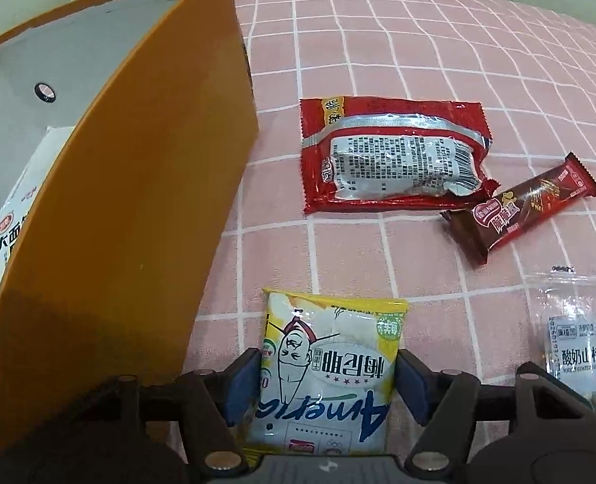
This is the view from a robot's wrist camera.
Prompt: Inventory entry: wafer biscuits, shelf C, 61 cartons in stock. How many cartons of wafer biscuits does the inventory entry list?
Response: The entry lists 61 cartons of wafer biscuits.

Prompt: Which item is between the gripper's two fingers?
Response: The yellow and white packet

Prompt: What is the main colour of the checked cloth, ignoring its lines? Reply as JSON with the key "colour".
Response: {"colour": "pink"}

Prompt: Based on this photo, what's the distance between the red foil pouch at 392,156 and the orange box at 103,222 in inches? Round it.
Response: 5 in

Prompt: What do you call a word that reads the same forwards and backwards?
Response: A palindrome

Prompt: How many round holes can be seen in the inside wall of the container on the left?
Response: There is one round hole in the wall.

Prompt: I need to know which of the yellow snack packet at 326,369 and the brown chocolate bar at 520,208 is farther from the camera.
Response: the brown chocolate bar

